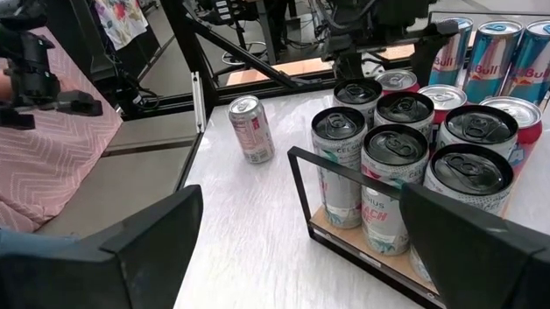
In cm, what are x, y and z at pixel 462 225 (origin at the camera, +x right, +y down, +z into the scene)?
(4.9, 1.8, 7.3)

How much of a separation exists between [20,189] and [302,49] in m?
2.240

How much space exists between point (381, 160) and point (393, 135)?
3.2cm

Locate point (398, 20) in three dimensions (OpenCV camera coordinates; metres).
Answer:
(0.149, -0.162, 0.339)

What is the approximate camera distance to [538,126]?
0.285 meters

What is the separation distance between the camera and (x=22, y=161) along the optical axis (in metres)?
1.623

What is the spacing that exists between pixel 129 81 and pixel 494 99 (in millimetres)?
805

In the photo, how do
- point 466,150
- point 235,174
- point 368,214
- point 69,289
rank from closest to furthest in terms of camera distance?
point 69,289 → point 466,150 → point 368,214 → point 235,174

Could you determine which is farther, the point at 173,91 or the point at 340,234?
the point at 173,91

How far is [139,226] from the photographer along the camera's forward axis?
0.239 ft

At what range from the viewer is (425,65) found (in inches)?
15.69

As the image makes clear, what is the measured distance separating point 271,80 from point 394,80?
0.409m

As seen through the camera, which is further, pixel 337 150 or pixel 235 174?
pixel 235 174

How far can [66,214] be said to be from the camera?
5.852 feet

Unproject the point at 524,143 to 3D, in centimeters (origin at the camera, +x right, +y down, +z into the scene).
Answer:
(25.7, -1.2, 28.8)

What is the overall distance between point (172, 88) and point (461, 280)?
117.10 inches

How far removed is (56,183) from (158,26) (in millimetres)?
2834

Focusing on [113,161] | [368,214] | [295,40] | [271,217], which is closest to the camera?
[368,214]

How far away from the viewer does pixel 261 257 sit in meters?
0.422

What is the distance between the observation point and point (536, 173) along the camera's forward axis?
42.6 cm

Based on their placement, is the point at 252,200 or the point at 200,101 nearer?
the point at 252,200

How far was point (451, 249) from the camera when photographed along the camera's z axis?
0.078 meters

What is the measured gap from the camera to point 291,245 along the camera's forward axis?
1.400 feet
